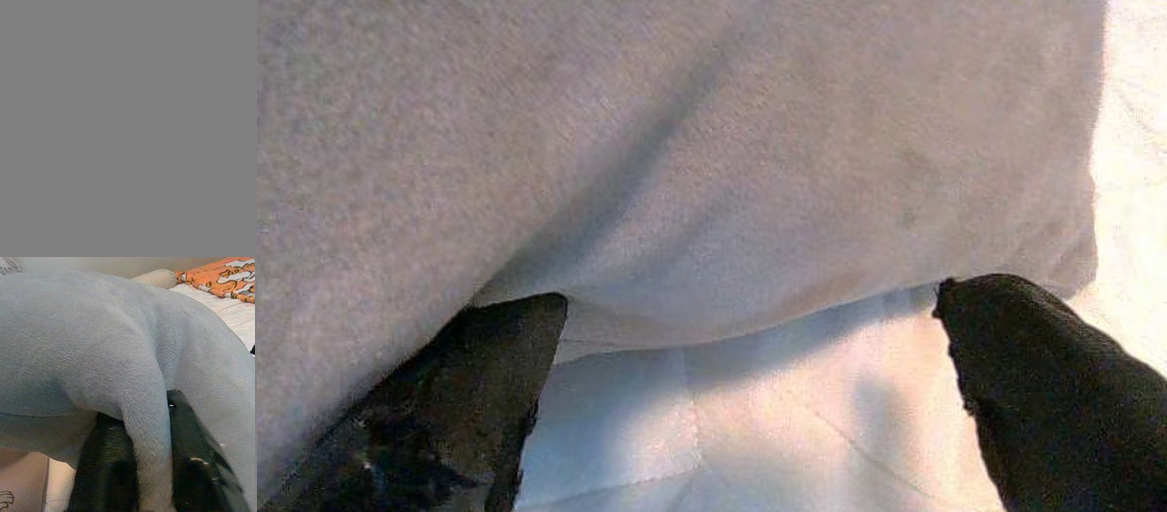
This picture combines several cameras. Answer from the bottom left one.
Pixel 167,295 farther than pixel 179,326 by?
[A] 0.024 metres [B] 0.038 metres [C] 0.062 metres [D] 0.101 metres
A
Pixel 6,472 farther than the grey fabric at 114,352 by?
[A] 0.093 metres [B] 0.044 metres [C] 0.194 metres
C
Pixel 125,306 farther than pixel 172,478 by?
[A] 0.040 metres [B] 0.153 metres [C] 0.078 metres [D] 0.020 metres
A
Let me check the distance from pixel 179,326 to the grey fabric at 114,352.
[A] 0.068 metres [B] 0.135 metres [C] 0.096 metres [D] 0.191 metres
A
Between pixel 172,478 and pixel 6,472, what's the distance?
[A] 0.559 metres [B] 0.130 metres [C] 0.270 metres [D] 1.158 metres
C
